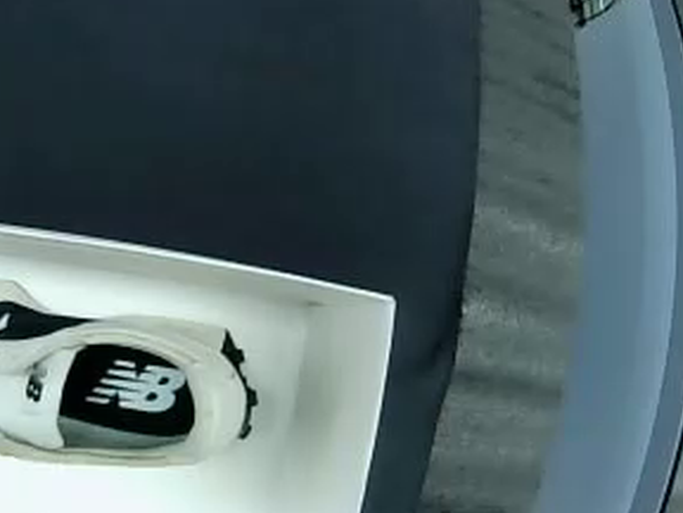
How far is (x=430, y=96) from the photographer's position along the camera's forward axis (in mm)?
404

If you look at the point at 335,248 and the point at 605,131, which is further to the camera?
the point at 605,131

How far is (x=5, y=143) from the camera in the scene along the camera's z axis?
303mm

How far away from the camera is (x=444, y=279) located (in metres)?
0.39

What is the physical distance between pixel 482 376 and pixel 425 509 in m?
0.12

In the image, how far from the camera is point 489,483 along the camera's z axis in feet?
1.28

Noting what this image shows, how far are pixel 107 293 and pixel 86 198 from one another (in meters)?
0.07

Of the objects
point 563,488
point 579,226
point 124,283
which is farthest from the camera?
point 563,488

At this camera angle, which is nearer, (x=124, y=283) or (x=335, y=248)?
(x=124, y=283)

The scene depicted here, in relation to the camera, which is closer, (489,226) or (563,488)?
(489,226)

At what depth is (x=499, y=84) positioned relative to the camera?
1.408ft

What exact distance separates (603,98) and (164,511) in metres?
0.79

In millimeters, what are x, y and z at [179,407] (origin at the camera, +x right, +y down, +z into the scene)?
(-97, 91, 282)

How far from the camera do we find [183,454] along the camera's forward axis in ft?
0.73

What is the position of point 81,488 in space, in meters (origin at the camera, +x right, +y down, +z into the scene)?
(-0.177, 0.160, 0.288)

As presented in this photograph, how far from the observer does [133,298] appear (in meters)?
0.32

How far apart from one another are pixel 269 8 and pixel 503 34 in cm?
22.6

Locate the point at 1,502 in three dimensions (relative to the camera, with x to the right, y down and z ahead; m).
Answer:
(-0.240, 0.174, 0.267)

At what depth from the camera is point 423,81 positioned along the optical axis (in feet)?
1.32

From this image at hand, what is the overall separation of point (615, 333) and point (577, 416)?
12.0 cm

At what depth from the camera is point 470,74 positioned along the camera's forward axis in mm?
420

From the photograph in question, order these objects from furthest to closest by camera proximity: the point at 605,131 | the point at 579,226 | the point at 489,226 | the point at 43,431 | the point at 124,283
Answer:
the point at 605,131
the point at 579,226
the point at 489,226
the point at 124,283
the point at 43,431

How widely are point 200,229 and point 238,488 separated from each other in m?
0.19
